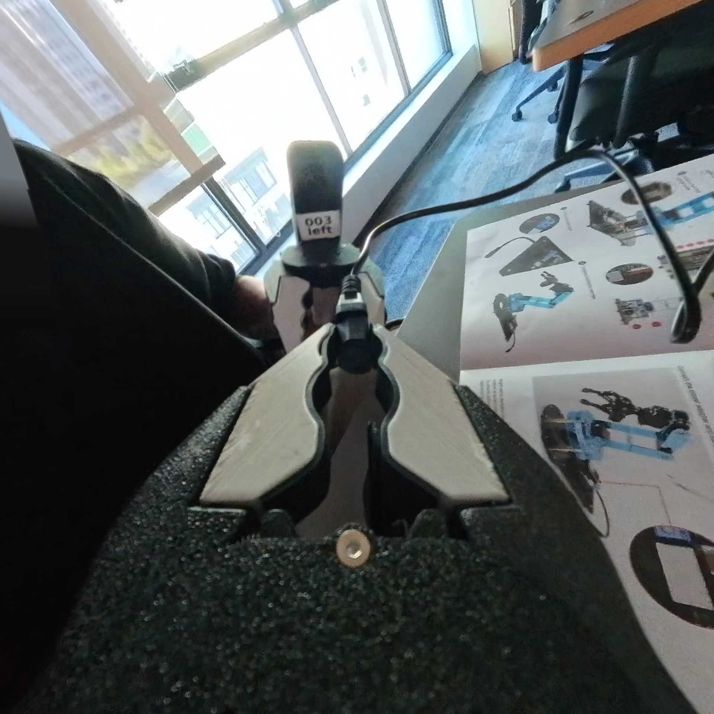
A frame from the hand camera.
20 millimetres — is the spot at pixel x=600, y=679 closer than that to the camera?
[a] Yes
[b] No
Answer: [b]
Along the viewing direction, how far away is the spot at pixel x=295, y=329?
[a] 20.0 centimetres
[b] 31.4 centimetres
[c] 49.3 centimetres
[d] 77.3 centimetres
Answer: [a]
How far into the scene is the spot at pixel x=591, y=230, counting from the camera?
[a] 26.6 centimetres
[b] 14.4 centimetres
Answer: [a]
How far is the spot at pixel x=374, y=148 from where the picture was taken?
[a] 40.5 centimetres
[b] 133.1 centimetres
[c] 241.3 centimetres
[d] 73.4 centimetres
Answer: [c]
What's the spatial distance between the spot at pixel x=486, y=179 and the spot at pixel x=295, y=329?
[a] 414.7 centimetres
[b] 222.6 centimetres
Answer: [b]
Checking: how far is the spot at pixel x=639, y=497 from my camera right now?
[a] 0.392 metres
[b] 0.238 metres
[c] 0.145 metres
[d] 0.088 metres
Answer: [c]
